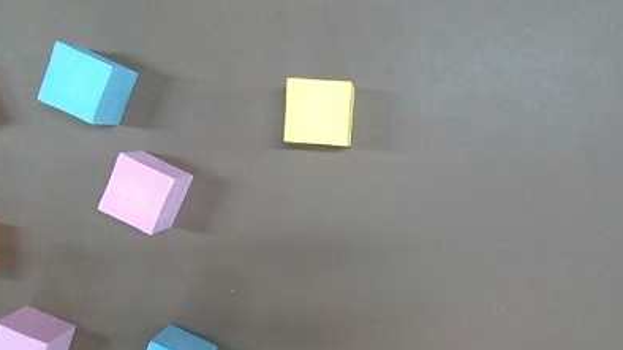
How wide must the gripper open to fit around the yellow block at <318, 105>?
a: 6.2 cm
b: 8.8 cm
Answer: a: 6.2 cm
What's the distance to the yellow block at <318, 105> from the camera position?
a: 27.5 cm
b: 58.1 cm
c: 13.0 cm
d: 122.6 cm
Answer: b: 58.1 cm
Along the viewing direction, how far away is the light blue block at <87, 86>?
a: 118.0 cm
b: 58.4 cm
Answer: b: 58.4 cm
